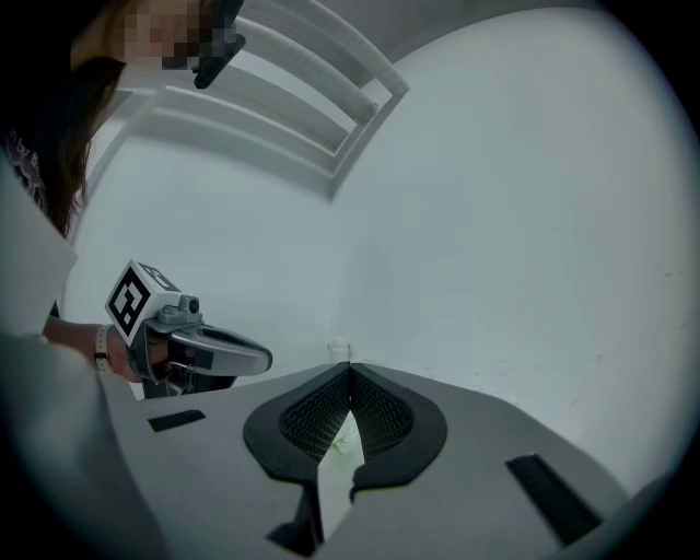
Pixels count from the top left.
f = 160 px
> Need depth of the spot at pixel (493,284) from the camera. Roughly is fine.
The camera is 28 cm from the spot at pixel (493,284).
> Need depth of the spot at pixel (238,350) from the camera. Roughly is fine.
The camera is 14 cm from the spot at pixel (238,350).
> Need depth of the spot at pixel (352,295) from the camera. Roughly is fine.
The camera is 58 cm from the spot at pixel (352,295).
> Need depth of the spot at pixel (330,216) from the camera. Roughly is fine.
The camera is 76 cm from the spot at pixel (330,216).
